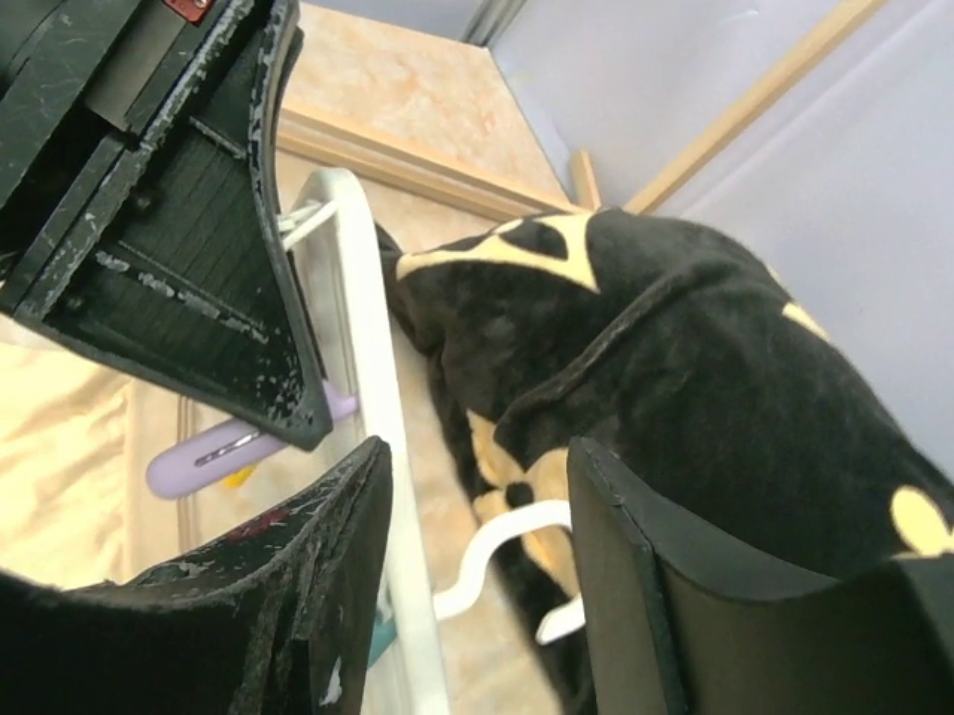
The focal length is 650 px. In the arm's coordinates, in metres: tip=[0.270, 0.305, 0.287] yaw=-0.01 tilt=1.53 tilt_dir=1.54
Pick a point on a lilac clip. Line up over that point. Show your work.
Lilac clip: at (230, 446)
Where the gripper would land: (197, 668)
Error right in the image ≈ -0.043 m (measured parallel to the ground, though from here the point appears right of the landing spot)
Error up in the image ≈ 0.020 m
Image right, in the arm's axes = (cos(yaw), sin(yaw)) = (cos(-0.01), sin(-0.01)) = (1.000, -0.010)
Image up, in the arm's axes = (-sin(yaw), cos(yaw)) = (0.010, 1.000)
Move = error right × image right + error up × image up = -0.043 × (1.000, -0.010) + 0.020 × (0.010, 1.000) = (-0.043, 0.020) m
New position = tip + move = (0.270, 0.305) + (-0.043, 0.020) = (0.227, 0.325) m
Length of the move = √((-0.043)² + 0.020²) = 0.047 m
Lined up already (within 0.02 m)? 0.047 ≥ 0.02, so no
